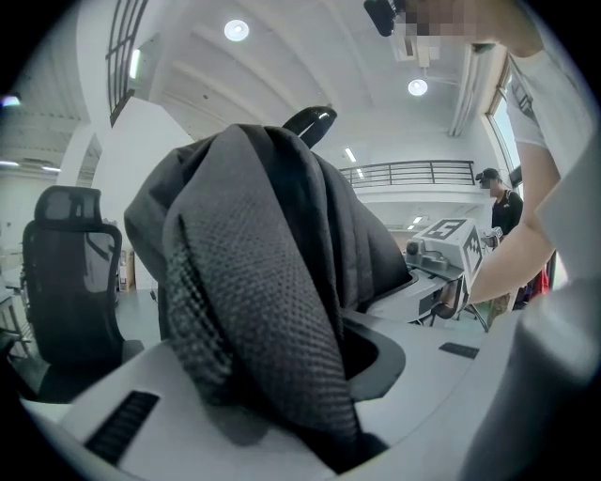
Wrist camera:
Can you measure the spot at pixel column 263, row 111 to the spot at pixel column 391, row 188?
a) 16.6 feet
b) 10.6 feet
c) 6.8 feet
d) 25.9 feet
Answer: a
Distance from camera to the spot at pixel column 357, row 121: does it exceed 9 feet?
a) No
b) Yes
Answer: b
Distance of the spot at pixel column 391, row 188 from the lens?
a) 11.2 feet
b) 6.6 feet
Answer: a
